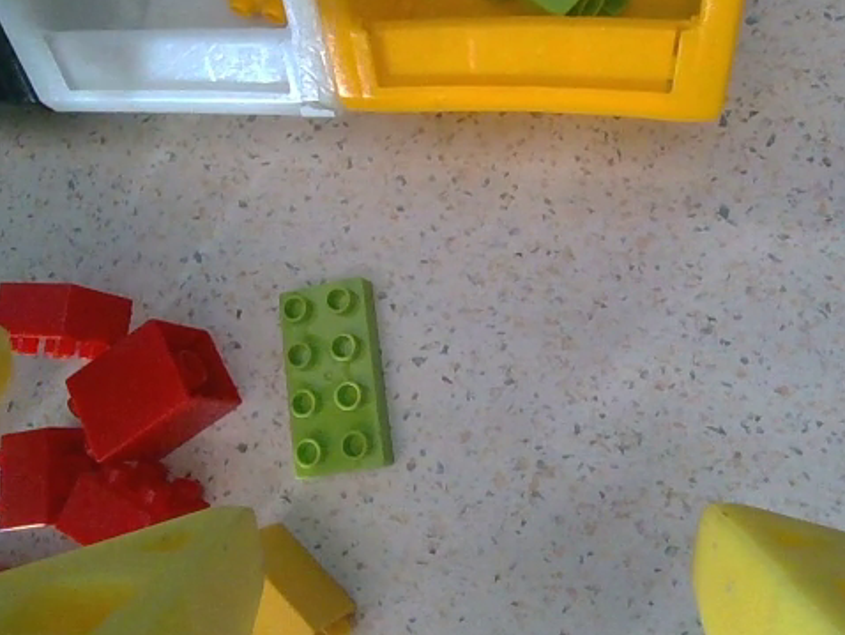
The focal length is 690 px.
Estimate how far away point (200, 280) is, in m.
0.261
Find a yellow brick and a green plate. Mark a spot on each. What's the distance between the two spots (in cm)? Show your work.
Yellow brick: pixel (296, 614), depth ≈ 19.6 cm
Green plate: pixel (334, 377), depth ≈ 23.0 cm
Offset in the image plane ≈ 6.3 cm
Depth offset = 23.0 - 19.6 = 3.4 cm
Straight-line distance = √(offset in the image plane² + depth offset²) = √(6.3² + 3.4²) = 7.2 cm
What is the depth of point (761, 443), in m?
0.205
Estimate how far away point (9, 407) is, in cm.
27.0
